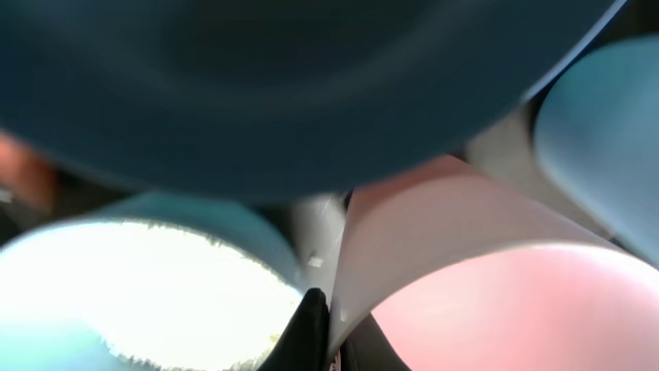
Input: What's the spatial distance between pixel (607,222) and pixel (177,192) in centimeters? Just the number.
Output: 12
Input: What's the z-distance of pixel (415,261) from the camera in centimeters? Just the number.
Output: 7
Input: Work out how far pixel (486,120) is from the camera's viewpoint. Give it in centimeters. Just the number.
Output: 9
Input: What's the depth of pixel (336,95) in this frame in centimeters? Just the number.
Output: 12
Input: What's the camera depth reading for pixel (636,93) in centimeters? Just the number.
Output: 9
